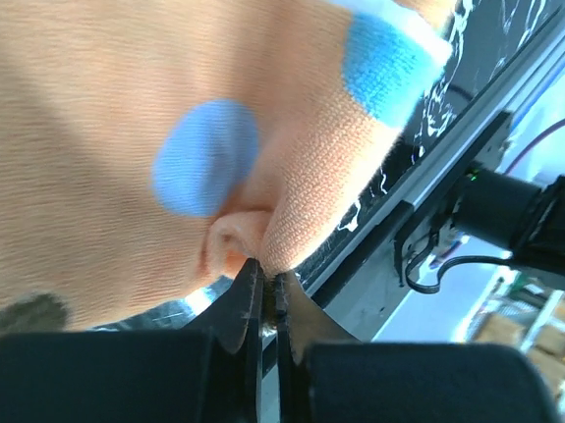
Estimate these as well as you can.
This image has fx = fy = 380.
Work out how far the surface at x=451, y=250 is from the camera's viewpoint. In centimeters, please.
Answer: 40.1
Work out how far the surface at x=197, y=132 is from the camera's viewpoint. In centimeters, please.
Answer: 12.5
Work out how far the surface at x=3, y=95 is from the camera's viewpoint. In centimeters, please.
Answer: 8.2
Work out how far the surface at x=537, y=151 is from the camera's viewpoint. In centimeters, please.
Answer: 57.3
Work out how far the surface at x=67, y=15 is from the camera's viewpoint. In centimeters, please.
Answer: 8.6
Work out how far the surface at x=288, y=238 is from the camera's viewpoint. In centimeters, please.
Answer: 12.6
